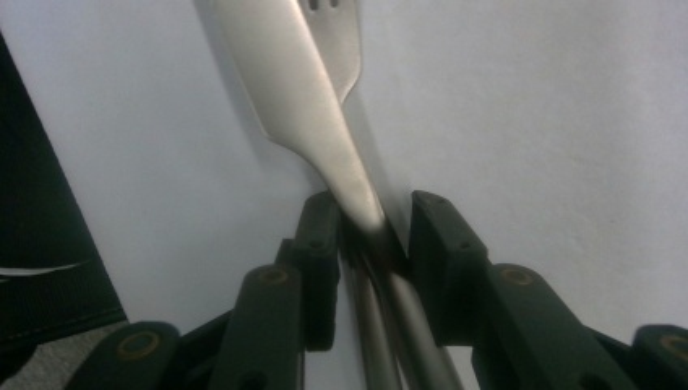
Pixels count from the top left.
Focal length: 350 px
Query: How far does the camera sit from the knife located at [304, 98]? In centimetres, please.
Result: 8.2 centimetres.
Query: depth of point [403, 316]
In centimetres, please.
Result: 8.9 centimetres.
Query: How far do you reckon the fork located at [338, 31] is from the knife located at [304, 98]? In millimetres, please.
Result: 24 millimetres.
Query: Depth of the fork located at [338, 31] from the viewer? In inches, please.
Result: 3.6 inches.
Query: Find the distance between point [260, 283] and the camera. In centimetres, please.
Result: 6.5 centimetres.
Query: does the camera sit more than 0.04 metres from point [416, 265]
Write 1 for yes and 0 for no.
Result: 1
